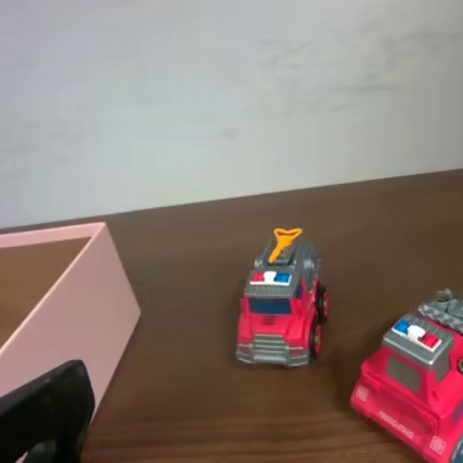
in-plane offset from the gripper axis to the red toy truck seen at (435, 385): Right: 3.0in and down: 3.8in.
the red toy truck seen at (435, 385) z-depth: 8.8in.
